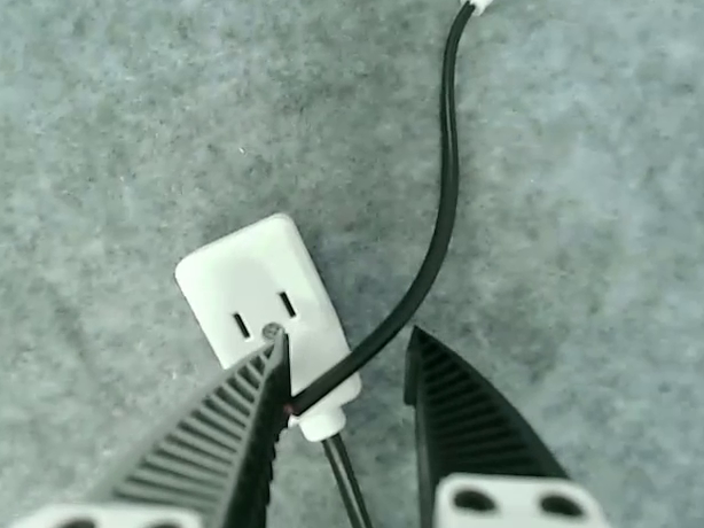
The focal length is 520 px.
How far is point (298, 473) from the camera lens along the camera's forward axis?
0.14 metres

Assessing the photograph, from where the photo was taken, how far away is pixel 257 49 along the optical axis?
0.471 feet

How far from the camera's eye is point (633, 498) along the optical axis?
149mm

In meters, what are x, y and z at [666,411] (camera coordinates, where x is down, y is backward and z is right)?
(0.042, -0.149, 0.090)

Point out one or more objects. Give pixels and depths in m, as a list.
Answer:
- small white two-slot socket block (263, 293): 0.131 m

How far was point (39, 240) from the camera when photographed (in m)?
0.14

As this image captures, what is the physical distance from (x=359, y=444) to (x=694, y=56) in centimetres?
14.5

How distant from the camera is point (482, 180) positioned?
0.15m

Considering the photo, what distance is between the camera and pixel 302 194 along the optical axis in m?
0.14

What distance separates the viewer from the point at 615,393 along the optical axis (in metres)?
0.15

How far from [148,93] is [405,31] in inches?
2.89

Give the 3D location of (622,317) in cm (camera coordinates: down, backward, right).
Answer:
(1.5, -14.8, 7.6)

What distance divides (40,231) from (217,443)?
0.09 m

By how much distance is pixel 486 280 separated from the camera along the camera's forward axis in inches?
5.76

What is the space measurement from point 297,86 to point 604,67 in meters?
0.09
